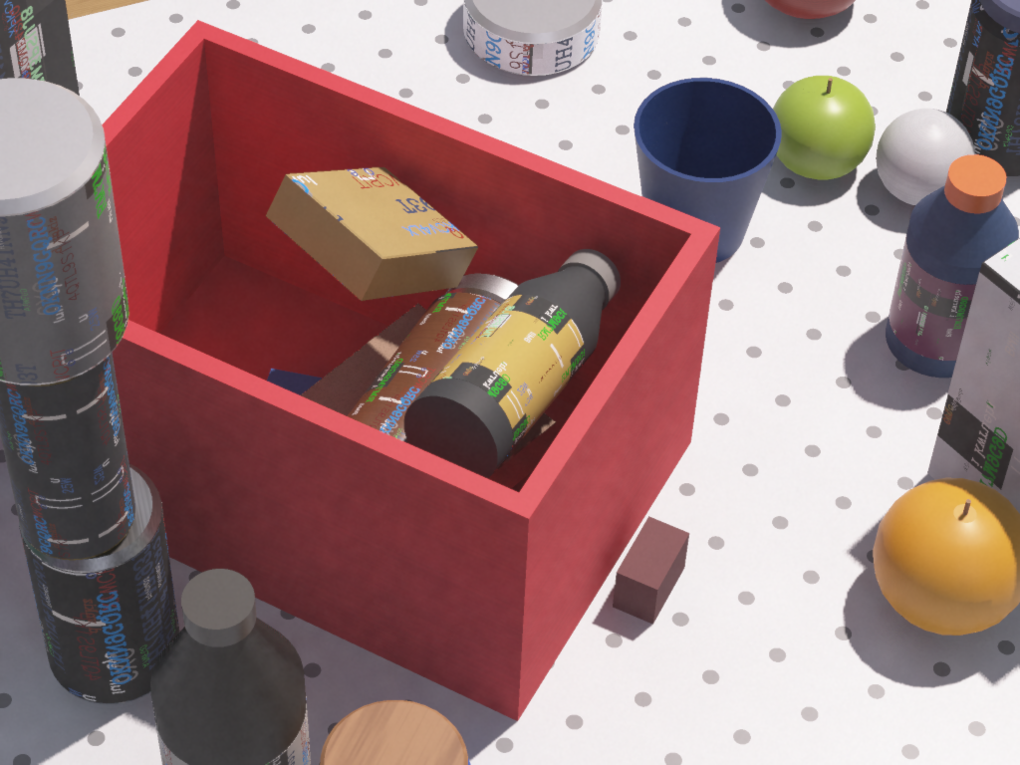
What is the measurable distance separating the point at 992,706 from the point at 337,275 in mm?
390

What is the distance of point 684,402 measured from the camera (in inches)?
50.30

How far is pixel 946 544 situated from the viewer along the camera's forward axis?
47.45 inches

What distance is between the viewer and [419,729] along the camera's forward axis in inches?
43.17

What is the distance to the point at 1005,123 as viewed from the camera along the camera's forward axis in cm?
142.2

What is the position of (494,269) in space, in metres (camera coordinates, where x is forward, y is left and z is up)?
(1.290, 0.008, 0.059)

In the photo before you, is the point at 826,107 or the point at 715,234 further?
the point at 826,107

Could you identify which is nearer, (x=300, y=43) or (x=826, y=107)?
(x=826, y=107)

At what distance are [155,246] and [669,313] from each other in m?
0.305

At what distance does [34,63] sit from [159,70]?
0.133 m

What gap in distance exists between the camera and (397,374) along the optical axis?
47.14 inches

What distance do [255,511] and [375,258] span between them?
137 mm

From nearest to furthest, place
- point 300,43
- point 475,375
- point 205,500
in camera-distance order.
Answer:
point 475,375, point 205,500, point 300,43

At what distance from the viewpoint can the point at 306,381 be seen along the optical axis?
1322 mm

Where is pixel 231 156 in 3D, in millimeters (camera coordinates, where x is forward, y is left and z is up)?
(1333, 151, 122)

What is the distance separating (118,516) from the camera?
1.111 metres

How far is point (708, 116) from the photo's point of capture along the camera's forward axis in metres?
1.406
